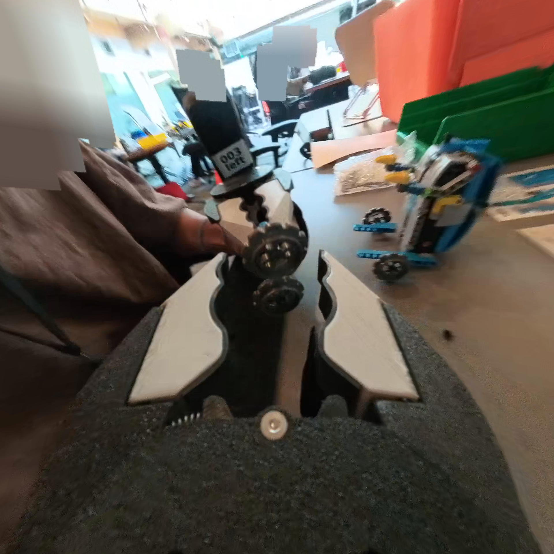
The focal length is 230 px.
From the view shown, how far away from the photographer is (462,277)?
0.26 metres

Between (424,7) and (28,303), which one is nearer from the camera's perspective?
(28,303)

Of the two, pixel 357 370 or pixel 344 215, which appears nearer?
pixel 357 370

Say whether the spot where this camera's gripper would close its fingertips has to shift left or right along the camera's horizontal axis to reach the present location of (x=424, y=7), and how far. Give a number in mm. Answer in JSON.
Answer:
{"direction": "right", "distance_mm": 303}

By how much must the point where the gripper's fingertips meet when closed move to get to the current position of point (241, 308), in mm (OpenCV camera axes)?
(-42, 54, 133)

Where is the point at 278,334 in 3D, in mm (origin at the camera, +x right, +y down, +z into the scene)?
(2, 63, 257)

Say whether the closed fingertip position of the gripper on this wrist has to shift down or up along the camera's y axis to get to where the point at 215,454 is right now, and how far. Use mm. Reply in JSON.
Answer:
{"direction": "down", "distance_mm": 51}

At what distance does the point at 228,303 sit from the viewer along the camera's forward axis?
296mm

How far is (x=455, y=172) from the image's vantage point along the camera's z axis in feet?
0.73

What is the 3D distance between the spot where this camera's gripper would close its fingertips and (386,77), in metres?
0.90

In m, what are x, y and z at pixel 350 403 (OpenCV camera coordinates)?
(0.021, 0.036, 0.067)

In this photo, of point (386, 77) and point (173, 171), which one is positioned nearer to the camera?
point (386, 77)

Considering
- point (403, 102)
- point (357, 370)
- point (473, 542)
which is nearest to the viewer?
point (473, 542)

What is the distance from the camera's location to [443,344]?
0.21 meters

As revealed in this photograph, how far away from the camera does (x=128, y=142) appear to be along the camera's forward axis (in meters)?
3.32

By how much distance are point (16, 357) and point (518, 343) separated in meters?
0.42

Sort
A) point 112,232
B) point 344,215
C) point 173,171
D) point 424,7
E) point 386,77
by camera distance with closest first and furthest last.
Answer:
point 112,232
point 344,215
point 424,7
point 386,77
point 173,171

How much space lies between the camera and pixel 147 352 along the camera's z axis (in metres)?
0.07

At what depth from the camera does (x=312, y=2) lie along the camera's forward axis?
4.29 metres

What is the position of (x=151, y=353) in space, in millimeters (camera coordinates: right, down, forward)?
(-39, 24, 72)

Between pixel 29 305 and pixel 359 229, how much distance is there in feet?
1.23

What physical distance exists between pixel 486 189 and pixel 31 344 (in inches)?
17.42

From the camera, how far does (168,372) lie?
6.7 cm

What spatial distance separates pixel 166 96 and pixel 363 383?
21.135 ft

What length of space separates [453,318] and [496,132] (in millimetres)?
363

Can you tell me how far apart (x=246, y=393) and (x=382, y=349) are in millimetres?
166

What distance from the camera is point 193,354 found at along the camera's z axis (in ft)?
0.24
